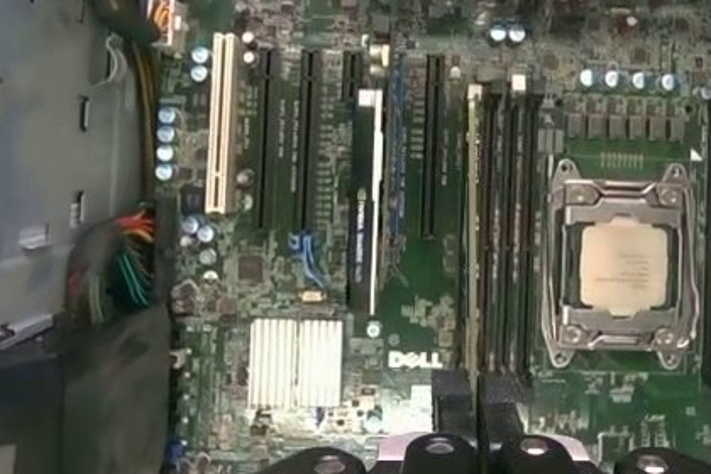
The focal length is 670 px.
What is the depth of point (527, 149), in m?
0.33
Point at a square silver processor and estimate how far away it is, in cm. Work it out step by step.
Position in the image: (620, 270)
Edges: (619, 348), (622, 181)
Span in pixels = √((622 - 619)² + (348 - 181)²) = 167 px
True span ≈ 8.3 cm
Distance from the camera = focal length × true span / span in pixels = 670 × 8.3 / 167 = 33.3 cm
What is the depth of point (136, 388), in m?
0.27
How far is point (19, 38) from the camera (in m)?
0.22
